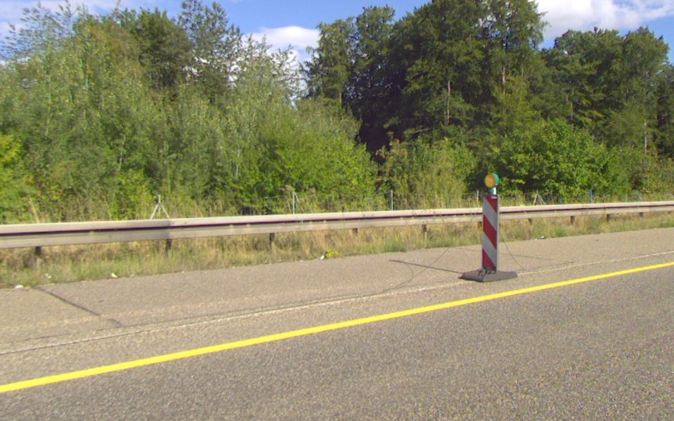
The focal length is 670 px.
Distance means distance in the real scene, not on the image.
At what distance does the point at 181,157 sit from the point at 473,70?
59.1 meters

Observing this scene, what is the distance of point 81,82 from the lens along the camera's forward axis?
2723 cm

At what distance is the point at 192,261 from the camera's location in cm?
1035

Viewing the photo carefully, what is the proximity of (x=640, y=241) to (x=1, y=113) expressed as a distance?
19977 millimetres

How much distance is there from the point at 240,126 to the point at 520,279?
18.5 meters

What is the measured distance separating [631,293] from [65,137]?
20756 mm

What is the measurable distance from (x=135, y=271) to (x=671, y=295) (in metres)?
7.23

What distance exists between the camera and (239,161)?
26349 millimetres

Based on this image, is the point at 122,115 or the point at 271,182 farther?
the point at 122,115

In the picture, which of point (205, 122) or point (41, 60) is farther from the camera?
point (205, 122)

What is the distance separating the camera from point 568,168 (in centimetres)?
3017

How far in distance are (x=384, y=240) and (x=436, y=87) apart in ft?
213

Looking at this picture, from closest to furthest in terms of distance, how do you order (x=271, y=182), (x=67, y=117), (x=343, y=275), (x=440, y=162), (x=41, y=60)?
1. (x=343, y=275)
2. (x=271, y=182)
3. (x=41, y=60)
4. (x=67, y=117)
5. (x=440, y=162)

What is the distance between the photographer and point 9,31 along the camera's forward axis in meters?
56.3

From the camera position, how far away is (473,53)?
7797 cm

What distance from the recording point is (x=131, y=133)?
26765mm

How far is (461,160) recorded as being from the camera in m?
29.7

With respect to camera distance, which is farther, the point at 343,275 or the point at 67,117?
the point at 67,117

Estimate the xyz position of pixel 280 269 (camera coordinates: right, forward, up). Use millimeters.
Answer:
(-853, 10185, -853)

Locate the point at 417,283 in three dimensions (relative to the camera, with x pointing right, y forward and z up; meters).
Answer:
(1.08, 8.97, -0.94)

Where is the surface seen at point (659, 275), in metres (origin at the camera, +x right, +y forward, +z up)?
(4.77, 9.94, -0.92)

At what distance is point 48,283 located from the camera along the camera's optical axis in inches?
343

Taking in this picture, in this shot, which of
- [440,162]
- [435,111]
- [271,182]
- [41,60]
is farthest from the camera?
[435,111]
